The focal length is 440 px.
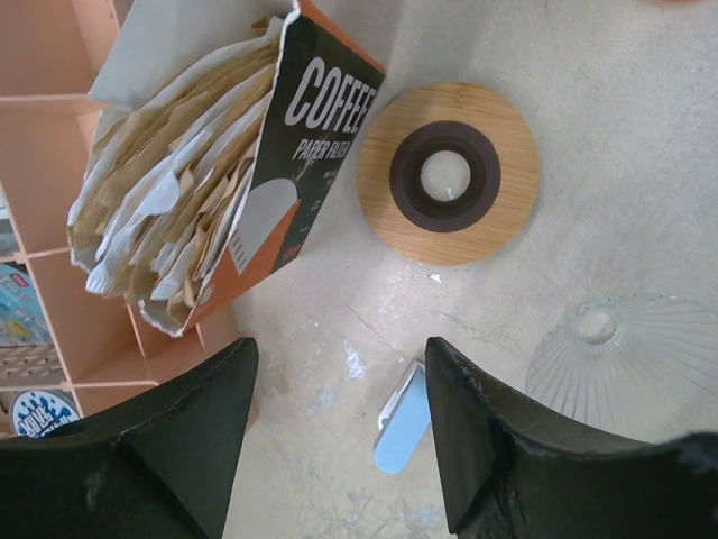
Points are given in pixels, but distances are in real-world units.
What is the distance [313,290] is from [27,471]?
0.260 m

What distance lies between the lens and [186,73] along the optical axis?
6.69 inches

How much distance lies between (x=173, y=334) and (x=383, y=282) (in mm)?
147

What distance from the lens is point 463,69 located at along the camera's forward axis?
248 mm

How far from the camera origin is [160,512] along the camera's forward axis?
0.075 metres

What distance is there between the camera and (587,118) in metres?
0.241

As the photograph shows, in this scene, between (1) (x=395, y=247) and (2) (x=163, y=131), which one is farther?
(1) (x=395, y=247)

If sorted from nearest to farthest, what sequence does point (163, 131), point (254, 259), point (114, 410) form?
point (114, 410), point (163, 131), point (254, 259)

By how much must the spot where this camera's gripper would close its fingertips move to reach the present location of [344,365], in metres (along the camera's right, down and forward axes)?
(-0.006, 0.042, 0.168)

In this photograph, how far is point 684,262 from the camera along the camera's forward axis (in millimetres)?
250

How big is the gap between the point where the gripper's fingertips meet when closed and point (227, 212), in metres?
0.066

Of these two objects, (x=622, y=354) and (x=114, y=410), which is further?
(x=622, y=354)

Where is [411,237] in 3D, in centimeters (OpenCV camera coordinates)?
(2.7, -2.1, 25.5)

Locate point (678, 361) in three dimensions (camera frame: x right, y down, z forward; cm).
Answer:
(19.3, 5.4, 26.6)

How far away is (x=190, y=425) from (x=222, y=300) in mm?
126

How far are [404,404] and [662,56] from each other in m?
0.240

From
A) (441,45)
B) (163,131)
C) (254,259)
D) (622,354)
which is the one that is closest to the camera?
(163,131)

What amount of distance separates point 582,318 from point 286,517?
0.944 feet

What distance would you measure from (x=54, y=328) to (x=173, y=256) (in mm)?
140

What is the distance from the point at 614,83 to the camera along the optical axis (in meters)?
0.234

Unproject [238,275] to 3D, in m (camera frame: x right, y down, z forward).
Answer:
(-0.061, 0.001, 0.211)

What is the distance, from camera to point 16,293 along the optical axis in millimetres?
318

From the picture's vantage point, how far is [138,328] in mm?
271

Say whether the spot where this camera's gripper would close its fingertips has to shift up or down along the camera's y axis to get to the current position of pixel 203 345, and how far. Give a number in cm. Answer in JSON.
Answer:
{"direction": "down", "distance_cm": 2.3}

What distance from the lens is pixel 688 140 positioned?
233 millimetres

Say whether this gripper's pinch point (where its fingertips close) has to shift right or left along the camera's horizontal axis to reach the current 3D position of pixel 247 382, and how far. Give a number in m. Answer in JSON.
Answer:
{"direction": "left", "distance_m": 0.027}

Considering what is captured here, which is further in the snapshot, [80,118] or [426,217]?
[80,118]
